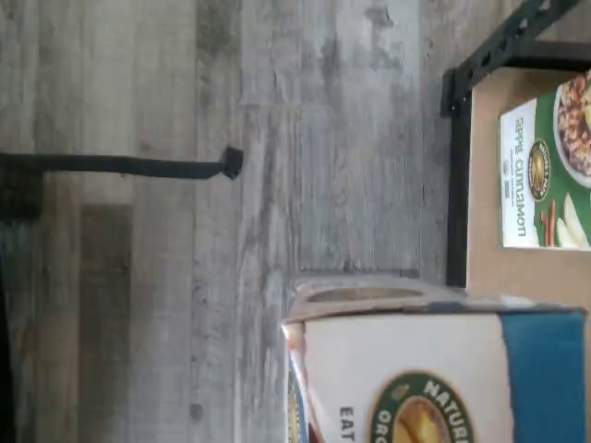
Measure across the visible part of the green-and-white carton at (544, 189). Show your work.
Physical size ≈ 12.0 cm
Edge pixels: (544, 95), (544, 246)
Size in pixels = 246 - 95 = 151 px
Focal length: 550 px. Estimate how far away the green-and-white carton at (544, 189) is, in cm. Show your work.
Depth = focal length · physical size / size in pixels = 550 · 12.0 / 151 = 43.7 cm
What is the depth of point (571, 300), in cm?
53.6
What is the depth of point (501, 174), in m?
0.53
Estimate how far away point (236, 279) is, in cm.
60.6
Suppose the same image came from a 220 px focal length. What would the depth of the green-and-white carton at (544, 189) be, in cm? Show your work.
Depth = focal length · physical size / size in pixels = 220 · 12.0 / 151 = 17.5 cm
